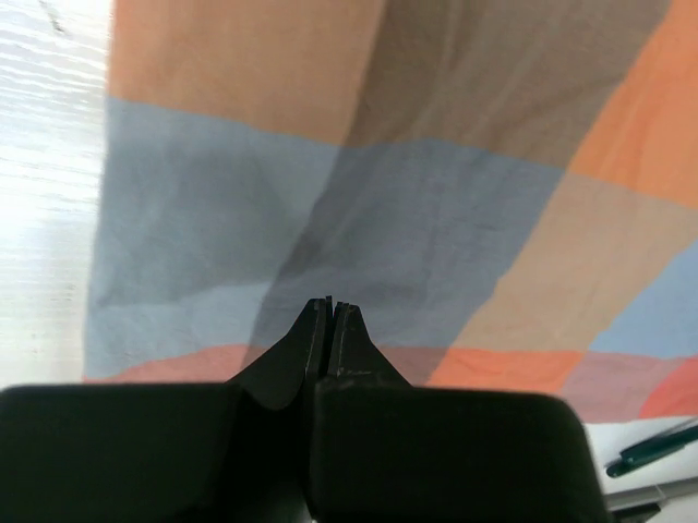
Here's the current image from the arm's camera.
How far into the scene is pixel (447, 182), counting from the camera? I need it in inches.
Answer: 6.0
Where along the depth axis is the dark green utensil handle at (654, 448), counting from the camera? I need it in inches.
Answer: 16.1
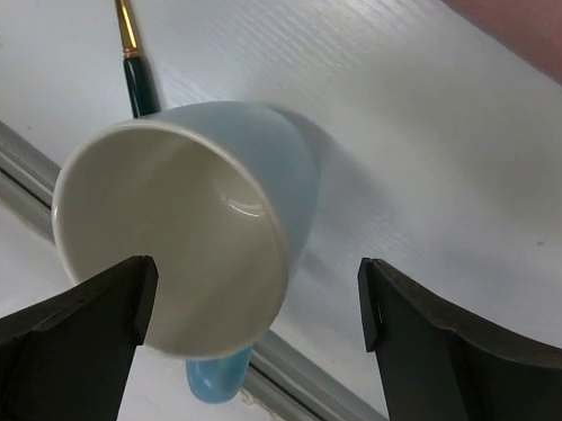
How far into the scene is the cup at (185, 227), counting from the camera? I need it in inches.
Answer: 8.0
Where along the depth axis is pixel (30, 51), counting from the camera? I need it in inches.
Answer: 9.5
